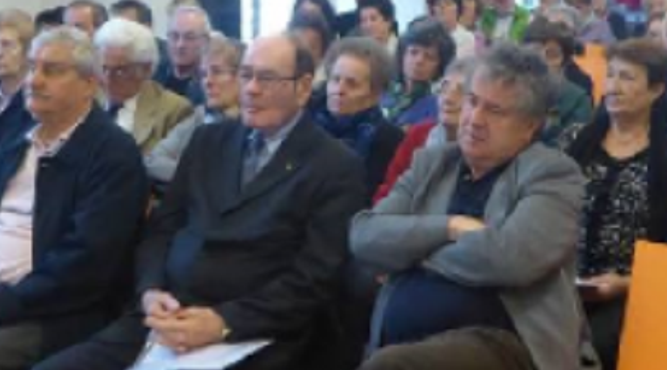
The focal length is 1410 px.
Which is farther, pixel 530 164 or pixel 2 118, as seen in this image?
pixel 2 118

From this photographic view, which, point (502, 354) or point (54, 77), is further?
point (54, 77)

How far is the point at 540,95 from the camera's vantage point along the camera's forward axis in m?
2.95

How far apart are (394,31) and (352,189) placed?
3.92m

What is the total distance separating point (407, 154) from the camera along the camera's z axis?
381 centimetres

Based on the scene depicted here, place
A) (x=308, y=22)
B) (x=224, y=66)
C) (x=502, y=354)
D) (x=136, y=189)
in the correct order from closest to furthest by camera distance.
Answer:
(x=502, y=354)
(x=136, y=189)
(x=224, y=66)
(x=308, y=22)

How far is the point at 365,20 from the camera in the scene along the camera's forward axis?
6.61 metres

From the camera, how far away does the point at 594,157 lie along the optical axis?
3.49 meters

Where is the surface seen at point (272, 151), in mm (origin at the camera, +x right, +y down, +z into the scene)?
(-141, -78, 3240)

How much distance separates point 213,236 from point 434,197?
20.0 inches

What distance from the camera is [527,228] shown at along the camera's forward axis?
2.79 meters

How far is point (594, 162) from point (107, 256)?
3.96 ft

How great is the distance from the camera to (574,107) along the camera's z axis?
14.9 ft

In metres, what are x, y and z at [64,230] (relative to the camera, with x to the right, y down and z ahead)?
(-0.63, 0.10, 3.31)

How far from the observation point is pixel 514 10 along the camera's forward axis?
9748 mm

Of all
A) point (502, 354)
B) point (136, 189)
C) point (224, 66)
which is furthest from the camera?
point (224, 66)

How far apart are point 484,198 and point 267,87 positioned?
0.58m

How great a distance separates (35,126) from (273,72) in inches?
27.5

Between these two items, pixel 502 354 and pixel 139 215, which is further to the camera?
pixel 139 215

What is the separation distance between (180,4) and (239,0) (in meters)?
3.37

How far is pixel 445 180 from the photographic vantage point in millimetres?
3083

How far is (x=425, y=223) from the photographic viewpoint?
9.54ft

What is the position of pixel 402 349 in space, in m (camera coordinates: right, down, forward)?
(0.14, 0.32, 2.76)
